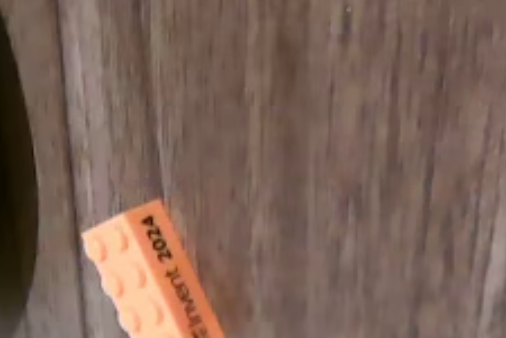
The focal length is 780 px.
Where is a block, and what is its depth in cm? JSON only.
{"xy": [151, 282], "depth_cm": 16.3}
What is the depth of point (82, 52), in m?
0.17
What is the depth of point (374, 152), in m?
0.13
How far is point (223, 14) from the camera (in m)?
0.14
